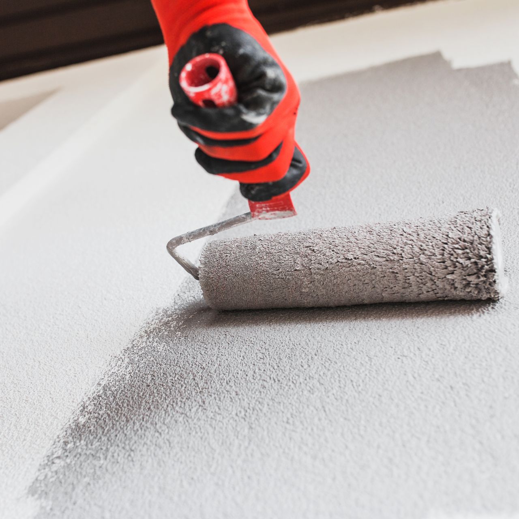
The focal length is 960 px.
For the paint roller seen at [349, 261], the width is twenty-five centimetres.
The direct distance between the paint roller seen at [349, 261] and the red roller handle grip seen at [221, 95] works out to nineteen centimetres.
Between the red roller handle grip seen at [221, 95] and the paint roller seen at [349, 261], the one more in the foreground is the red roller handle grip.
